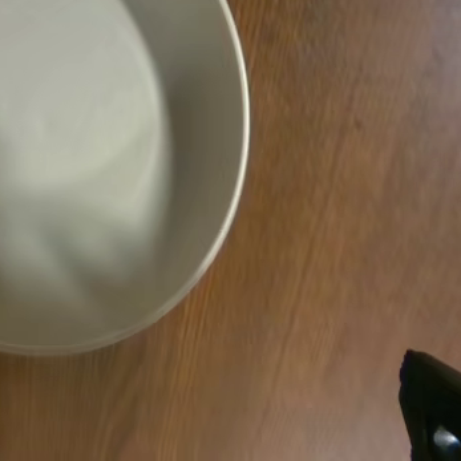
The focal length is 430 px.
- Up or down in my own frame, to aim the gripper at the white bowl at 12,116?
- Up.
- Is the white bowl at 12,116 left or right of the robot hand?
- Left.
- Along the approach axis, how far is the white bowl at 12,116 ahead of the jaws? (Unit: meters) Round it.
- Approx. 0.15 m.
